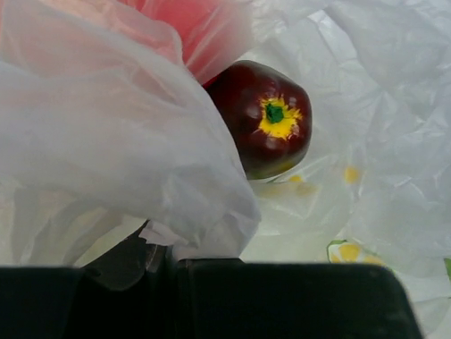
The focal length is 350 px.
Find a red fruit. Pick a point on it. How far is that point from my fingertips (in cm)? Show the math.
Where the fingertips would meet: at (178, 208), depth ≈ 14.9 cm
Red fruit: at (263, 108), depth ≈ 18.1 cm
Ahead = object depth - fingertip depth = 18.1 - 14.9 = 3.2 cm
Right of the fingertips ≈ 4.3 cm
Down from the fingertips ≈ -4.8 cm
Distance = √(ahead² + right² + down²) = √(3.2² + 4.3² + (-4.8)²) = 7.2 cm
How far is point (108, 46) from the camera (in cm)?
14.7
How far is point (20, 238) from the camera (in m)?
0.174
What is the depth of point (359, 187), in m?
0.307
